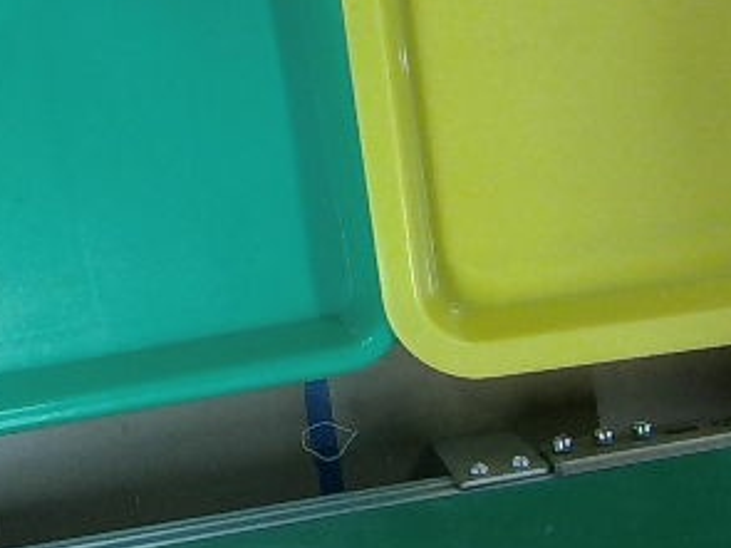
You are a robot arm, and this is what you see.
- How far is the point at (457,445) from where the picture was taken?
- About 46.2 centimeters from the camera.
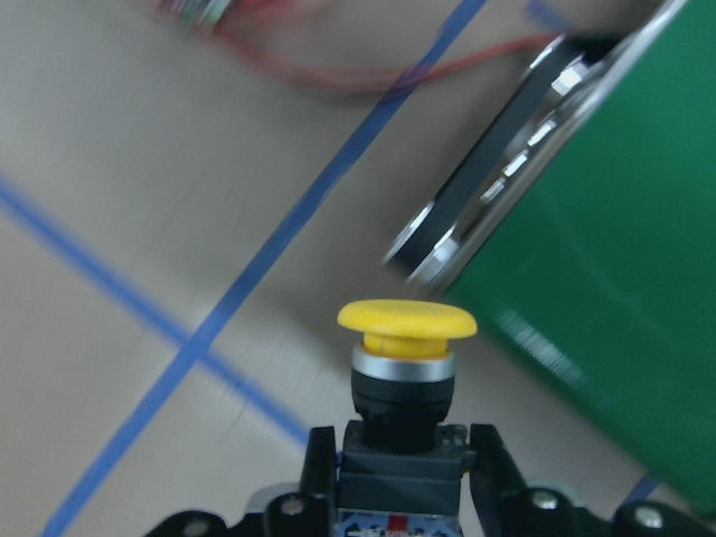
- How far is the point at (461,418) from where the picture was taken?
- About 27.5 centimeters from the camera.
